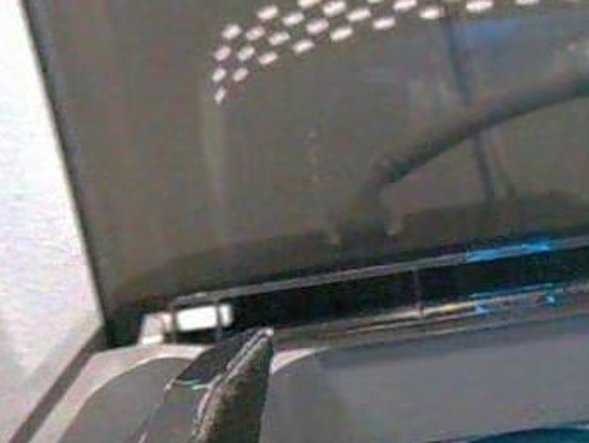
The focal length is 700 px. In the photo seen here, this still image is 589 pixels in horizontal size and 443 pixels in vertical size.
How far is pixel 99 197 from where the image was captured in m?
0.359

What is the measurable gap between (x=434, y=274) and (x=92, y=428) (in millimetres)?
166

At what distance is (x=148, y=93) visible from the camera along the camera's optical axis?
34.6 centimetres

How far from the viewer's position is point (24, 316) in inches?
21.76

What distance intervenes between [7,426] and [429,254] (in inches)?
8.00

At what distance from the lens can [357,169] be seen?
34.9cm

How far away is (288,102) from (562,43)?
13.2 centimetres

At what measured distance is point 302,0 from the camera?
0.328 m

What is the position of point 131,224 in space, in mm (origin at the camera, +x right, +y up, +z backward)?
(-80, -2, -363)

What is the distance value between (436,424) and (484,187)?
4.84 inches

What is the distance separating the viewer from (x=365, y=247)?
0.359 meters

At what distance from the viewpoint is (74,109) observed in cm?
34.8

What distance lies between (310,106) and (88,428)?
0.174 meters

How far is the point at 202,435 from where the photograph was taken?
0.265 feet

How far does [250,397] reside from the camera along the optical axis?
3.88 inches

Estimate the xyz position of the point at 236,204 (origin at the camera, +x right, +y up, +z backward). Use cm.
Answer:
(-2.8, 0.8, -35.8)

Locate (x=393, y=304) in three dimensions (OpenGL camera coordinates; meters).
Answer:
(0.049, -0.041, -0.343)

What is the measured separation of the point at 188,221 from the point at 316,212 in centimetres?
6.4
